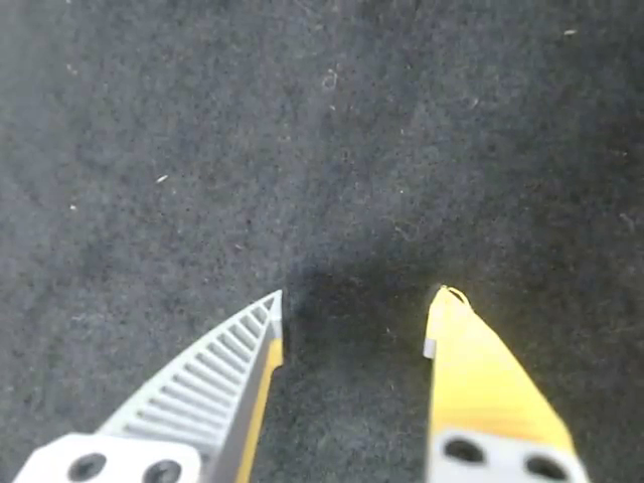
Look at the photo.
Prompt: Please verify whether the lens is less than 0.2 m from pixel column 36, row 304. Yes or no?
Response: yes

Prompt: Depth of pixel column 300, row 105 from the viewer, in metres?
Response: approximately 0.123 m

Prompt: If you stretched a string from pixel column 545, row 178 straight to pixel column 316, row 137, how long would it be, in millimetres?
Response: approximately 62 mm

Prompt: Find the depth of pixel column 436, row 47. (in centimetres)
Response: approximately 12.0 cm

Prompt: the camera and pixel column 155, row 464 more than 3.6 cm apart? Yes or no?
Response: yes

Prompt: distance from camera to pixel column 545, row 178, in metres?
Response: approximately 0.123 m

